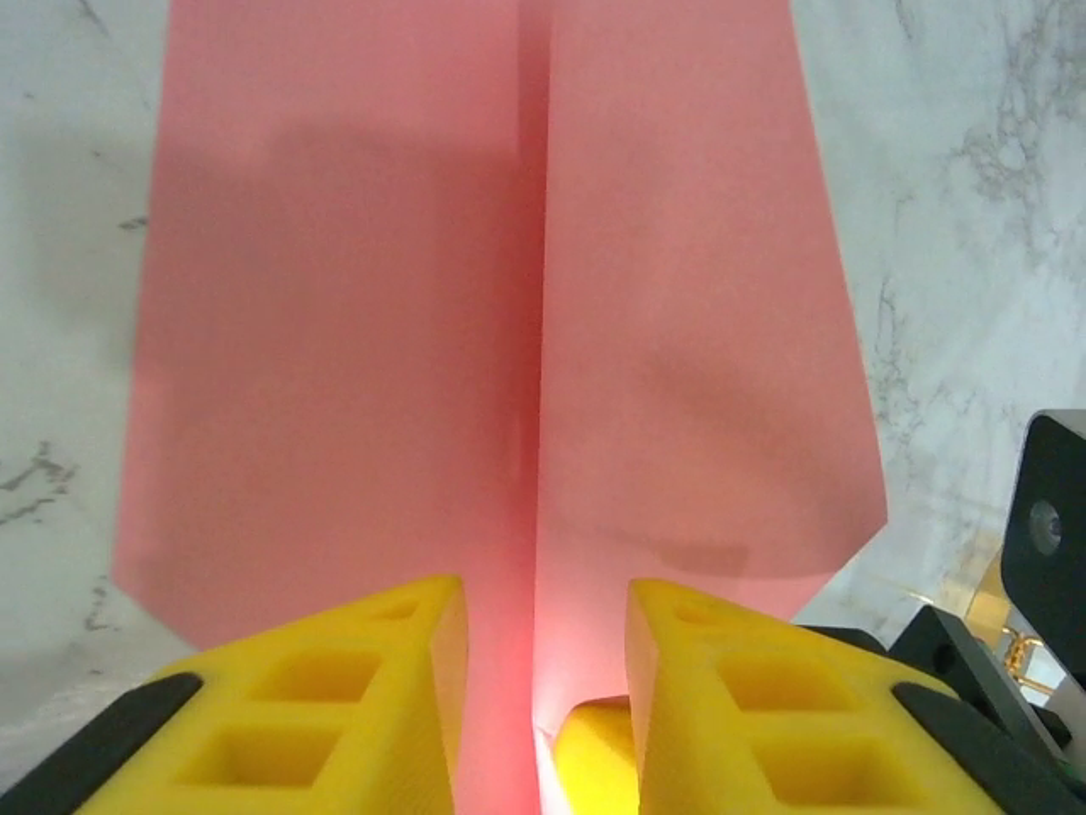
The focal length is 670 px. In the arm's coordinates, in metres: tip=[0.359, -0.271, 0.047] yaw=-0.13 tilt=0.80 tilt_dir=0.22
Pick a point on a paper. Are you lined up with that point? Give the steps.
Paper: pixel (340, 306)
Spot straight below the gripper: (413, 531)
Error right in the picture ≈ -0.011 m
Error up in the picture ≈ 0.041 m
Picture right, in the arm's axes = (cos(yaw), sin(yaw)) = (cos(-0.13), sin(-0.13)) = (0.992, -0.130)
Picture up, in the arm's axes = (-sin(yaw), cos(yaw)) = (0.130, 0.992)
Move = error right · picture right + error up · picture up = -0.011 · (0.992, -0.130) + 0.041 · (0.130, 0.992) = (-0.006, 0.042) m
New position = tip + move = (0.359, -0.271) + (-0.006, 0.042) = (0.353, -0.229) m
Length of the move = √((-0.006)² + 0.042²) = 0.042 m
Lined up (within 0.02 m)? 0.042 ≥ 0.02, so no
